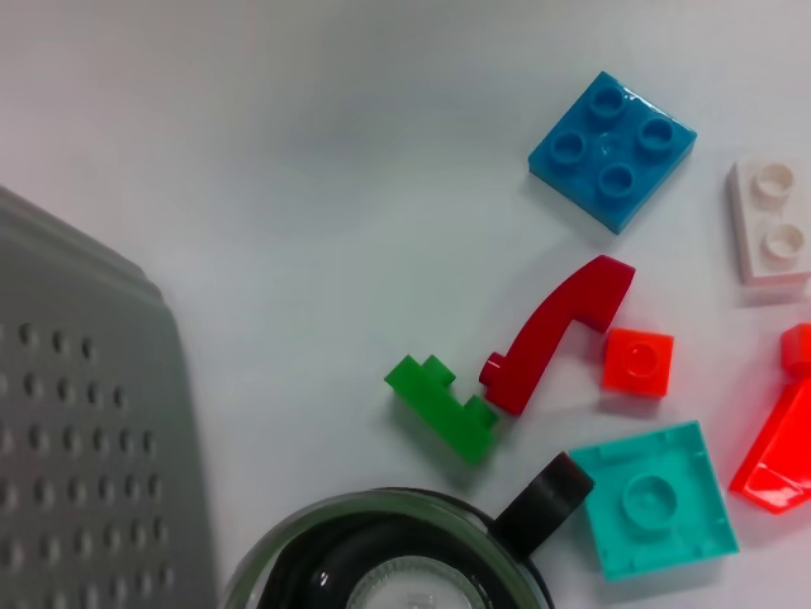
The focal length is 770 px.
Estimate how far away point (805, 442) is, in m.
0.184
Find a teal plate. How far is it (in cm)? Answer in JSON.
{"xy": [653, 496], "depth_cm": 18.8}
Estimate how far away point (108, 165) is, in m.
0.245
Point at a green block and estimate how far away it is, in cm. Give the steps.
Position in the image: (444, 406)
Edge pixels: (401, 360), (490, 445)
Apparent size = √((490 − 401)² + (445 − 360)²) = 123 px
Real size ≈ 3.2 cm
Distance = focal length × real size ÷ apparent size = 770 × 3.2 ÷ 123 = 20.0 cm
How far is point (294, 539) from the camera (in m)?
0.179
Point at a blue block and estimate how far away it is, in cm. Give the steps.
Position in the image: (611, 147)
Edge pixels: (573, 202), (647, 102)
Apparent size = √((647 − 573)² + (202 − 102)²) = 124 px
Real size ≈ 3.2 cm
Distance = focal length × real size ÷ apparent size = 770 × 3.2 ÷ 124 = 19.9 cm
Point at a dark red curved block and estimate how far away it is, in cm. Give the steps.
Position in the image: (558, 334)
Edge pixels: (489, 401), (626, 264)
Apparent size = √((626 − 489)² + (401 − 264)²) = 194 px
Real size ≈ 5.0 cm
Distance = focal length × real size ÷ apparent size = 770 × 5.0 ÷ 194 = 19.8 cm
